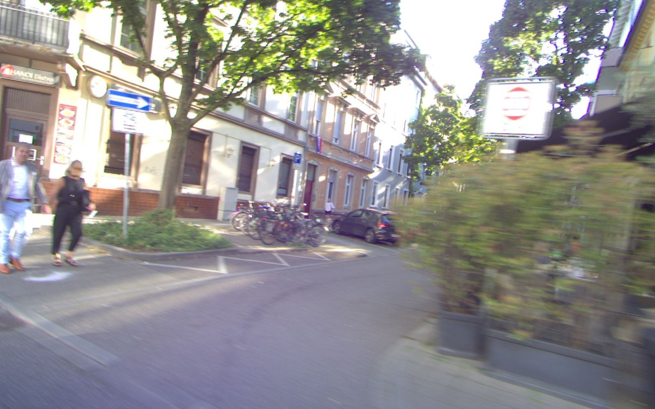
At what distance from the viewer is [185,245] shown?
8132 mm

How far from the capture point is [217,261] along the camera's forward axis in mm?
8145

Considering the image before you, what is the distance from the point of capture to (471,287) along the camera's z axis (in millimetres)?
5419

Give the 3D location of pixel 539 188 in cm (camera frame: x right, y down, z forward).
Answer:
(180, -13, 345)

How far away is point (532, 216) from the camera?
12.4ft

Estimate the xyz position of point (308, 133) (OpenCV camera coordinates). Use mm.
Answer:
(-1080, -3759, 22028)

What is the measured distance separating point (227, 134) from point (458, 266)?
45.9ft

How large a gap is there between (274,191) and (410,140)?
15619mm

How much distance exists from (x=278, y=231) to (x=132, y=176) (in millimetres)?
5731

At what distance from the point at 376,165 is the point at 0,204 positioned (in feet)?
89.3

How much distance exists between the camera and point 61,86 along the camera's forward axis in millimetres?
11193

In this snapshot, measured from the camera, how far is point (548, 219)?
3.65 metres

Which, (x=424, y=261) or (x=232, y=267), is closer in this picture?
(x=424, y=261)

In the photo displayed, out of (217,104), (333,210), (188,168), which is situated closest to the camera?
(217,104)

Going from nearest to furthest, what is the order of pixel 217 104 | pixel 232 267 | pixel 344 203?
pixel 232 267, pixel 217 104, pixel 344 203

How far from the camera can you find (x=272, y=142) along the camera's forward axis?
1948 cm

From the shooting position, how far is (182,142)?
32.6 ft

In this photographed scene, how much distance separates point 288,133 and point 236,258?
41.9 feet

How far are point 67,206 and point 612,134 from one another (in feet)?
27.2

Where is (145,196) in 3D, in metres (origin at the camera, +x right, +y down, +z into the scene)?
(-6.27, -0.26, 13.47)

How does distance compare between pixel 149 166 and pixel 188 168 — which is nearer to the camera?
pixel 149 166

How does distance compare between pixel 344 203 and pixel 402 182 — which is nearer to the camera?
pixel 344 203

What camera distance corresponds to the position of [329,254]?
12020mm
